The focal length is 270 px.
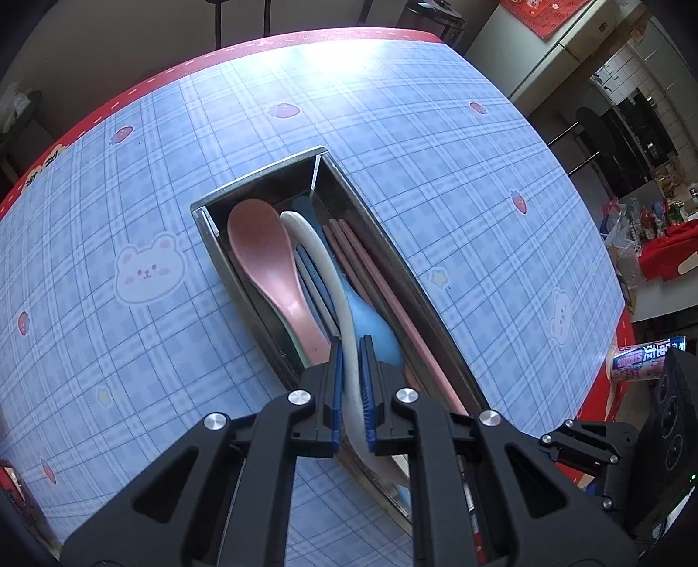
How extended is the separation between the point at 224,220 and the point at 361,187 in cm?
11.2

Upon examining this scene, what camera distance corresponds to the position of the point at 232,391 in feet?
0.51

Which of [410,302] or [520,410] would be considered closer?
[410,302]

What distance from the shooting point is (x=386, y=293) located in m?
0.17

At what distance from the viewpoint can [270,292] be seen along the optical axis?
6.09 inches

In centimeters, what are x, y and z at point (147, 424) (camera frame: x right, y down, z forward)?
(-14.4, 10.3, 13.1)

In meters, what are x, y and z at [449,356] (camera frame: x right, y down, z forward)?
(0.062, 0.047, 0.153)

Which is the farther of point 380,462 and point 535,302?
point 535,302

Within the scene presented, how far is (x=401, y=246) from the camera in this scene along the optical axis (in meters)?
0.21

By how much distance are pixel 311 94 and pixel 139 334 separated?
270 mm

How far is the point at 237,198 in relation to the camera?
15.3 centimetres

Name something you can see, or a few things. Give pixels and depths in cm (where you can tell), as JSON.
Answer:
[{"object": "tablecloth", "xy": [392, 109], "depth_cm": 24.8}, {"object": "blue spoon", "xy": [374, 331]}, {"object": "long metal tray", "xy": [261, 179], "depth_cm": 15.4}, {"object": "white spoon", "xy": [323, 271], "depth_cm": 12.7}, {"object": "pink spoon", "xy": [266, 261], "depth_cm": 16.0}, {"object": "drink can", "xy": [645, 357]}]

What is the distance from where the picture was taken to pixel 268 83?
0.22 meters

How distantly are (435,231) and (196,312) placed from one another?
196mm

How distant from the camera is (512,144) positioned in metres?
0.29

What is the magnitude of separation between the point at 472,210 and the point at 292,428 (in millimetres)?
242

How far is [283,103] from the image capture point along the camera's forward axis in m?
0.22
